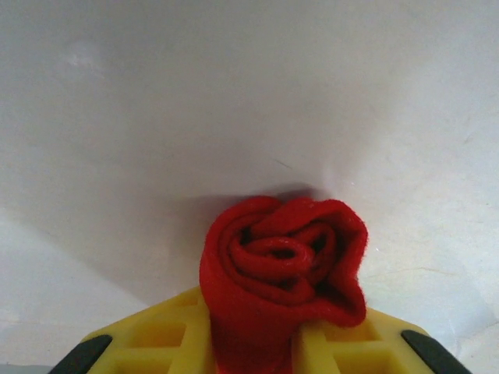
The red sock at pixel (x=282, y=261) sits 1.2 inches from the gripper's fingertips.
